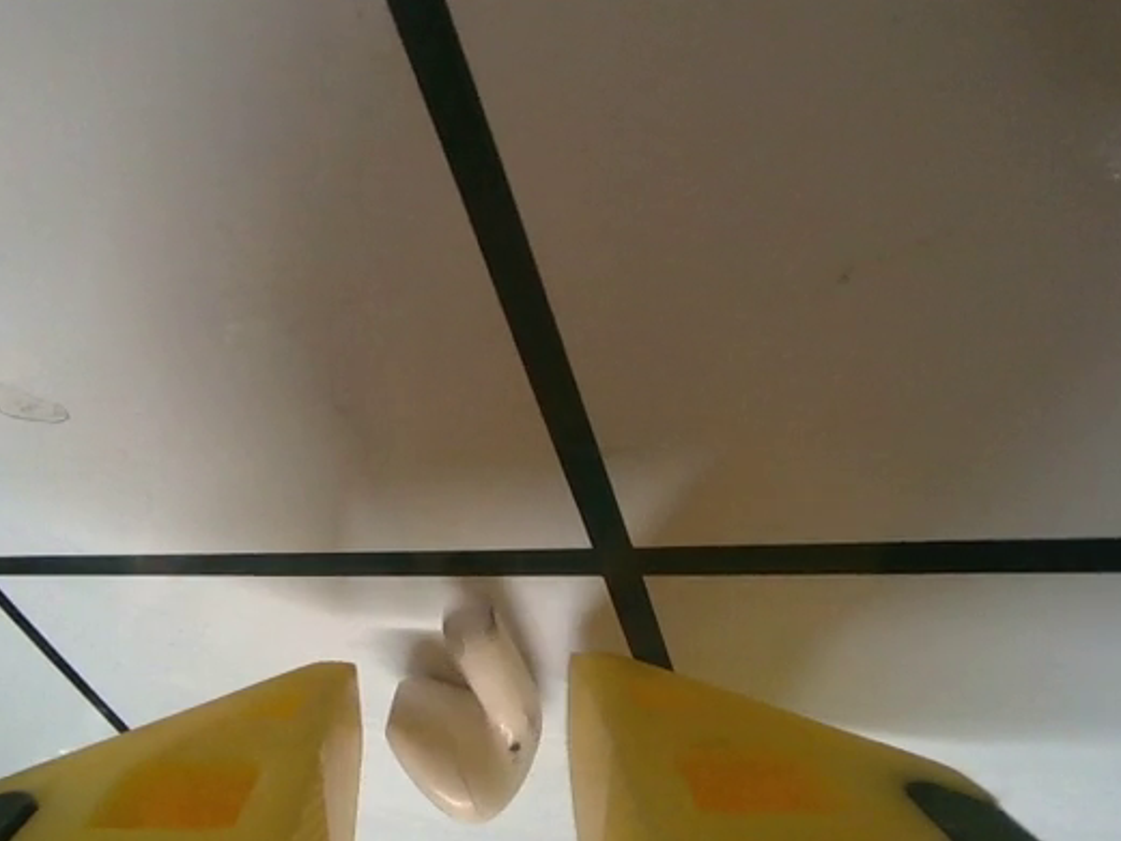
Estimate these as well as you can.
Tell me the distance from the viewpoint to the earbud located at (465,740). Looks like 3.7in.
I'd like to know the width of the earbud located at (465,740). About 0.6in across.
